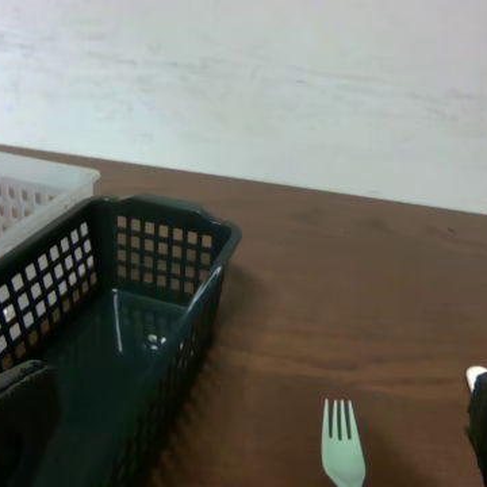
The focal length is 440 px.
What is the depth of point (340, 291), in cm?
41.6
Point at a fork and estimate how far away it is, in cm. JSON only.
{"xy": [340, 433], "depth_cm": 28.3}
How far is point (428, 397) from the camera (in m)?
0.316
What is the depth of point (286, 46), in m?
0.506
